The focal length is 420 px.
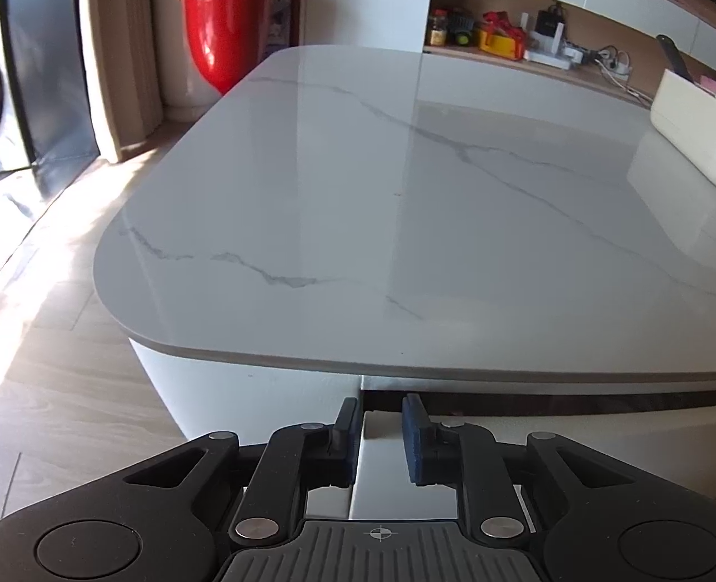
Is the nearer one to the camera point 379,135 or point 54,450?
point 379,135

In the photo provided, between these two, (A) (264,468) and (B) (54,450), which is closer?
(A) (264,468)

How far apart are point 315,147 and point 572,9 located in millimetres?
1851

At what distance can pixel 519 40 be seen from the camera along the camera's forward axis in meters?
1.362

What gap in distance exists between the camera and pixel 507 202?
25.8 cm

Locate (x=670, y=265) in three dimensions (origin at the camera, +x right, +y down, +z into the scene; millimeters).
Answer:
(214, -20, 228)

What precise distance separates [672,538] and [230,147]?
0.322 m

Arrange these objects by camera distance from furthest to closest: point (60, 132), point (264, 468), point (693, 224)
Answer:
point (60, 132), point (693, 224), point (264, 468)

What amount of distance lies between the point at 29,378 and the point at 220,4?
102.5 centimetres

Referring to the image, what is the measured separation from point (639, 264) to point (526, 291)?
0.102 metres

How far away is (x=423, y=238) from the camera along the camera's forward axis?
22.2 cm

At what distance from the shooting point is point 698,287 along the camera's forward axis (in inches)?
8.47

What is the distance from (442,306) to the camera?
186 mm

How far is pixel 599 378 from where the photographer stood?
0.163 m

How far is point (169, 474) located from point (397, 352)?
107mm

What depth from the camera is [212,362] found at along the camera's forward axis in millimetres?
164

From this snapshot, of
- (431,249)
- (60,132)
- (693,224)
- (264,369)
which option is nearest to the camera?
(264,369)

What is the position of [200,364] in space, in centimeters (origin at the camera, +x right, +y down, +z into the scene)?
(-6.7, 3.0, 16.6)

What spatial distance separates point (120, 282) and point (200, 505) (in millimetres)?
154

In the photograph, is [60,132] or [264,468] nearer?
[264,468]

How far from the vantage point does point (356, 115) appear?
1.134 feet

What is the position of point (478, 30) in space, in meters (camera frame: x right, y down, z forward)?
(0.469, -1.060, 1.402)

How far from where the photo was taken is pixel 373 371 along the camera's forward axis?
16.3 centimetres
